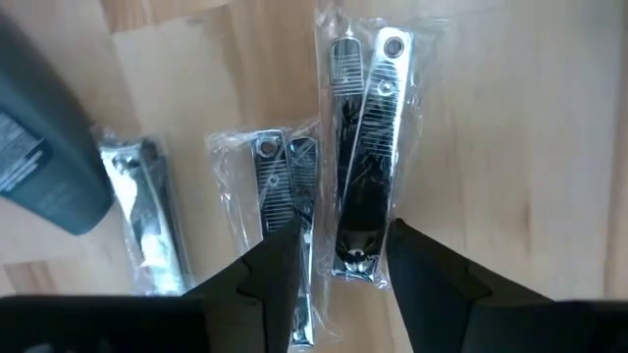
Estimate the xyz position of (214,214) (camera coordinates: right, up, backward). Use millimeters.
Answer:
(-38, -14, -122)

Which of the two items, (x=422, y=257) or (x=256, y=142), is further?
(x=256, y=142)

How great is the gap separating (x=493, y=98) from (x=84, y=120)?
0.140 m

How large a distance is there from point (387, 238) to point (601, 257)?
7.6 centimetres

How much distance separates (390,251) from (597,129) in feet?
0.246

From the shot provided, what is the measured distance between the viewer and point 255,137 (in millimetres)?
109

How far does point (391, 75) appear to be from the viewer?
0.098 meters

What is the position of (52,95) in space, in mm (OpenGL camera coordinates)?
(-88, 28, -106)

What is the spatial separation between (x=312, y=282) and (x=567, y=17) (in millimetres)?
117

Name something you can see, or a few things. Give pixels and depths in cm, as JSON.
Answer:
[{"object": "bagged nail clipper", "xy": [361, 147], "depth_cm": 10.2}]

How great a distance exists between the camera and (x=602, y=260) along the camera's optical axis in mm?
109

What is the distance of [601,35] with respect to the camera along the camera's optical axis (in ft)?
0.302

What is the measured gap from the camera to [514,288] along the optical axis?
6.1cm

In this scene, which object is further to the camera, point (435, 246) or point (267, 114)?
point (267, 114)

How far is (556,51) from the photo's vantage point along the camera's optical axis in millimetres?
94

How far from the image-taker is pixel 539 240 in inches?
4.33

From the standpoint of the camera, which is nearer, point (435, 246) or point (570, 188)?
point (435, 246)

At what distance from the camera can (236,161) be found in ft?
0.370
